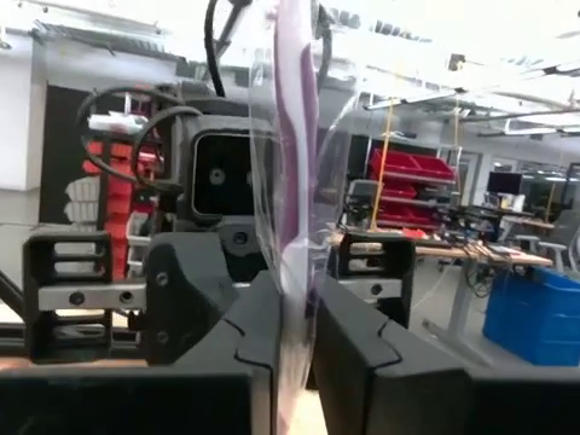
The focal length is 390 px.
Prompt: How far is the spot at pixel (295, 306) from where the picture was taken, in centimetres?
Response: 9 cm

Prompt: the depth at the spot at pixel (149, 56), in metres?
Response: 4.73 m

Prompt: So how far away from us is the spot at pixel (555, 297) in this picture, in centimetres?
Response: 286 cm

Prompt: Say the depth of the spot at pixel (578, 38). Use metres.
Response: 4.50 m

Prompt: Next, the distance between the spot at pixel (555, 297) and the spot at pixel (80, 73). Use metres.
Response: 5.35 m

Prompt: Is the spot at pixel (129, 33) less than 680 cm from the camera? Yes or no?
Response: yes

